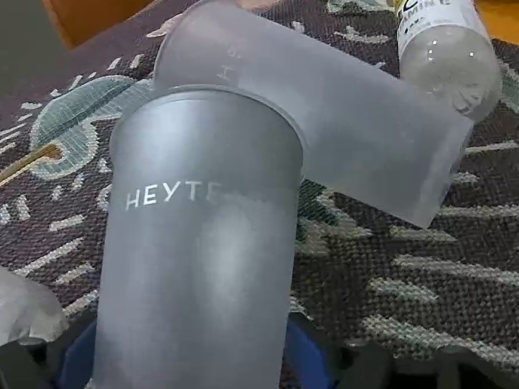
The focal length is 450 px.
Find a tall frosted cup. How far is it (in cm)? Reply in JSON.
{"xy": [201, 222], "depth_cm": 12.4}
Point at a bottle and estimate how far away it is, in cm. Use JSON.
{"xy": [446, 55], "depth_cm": 19.6}
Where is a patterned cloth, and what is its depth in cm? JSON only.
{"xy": [510, 273], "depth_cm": 16.0}
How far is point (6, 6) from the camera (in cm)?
132.6
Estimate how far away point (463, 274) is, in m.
0.168
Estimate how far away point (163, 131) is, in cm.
13.7
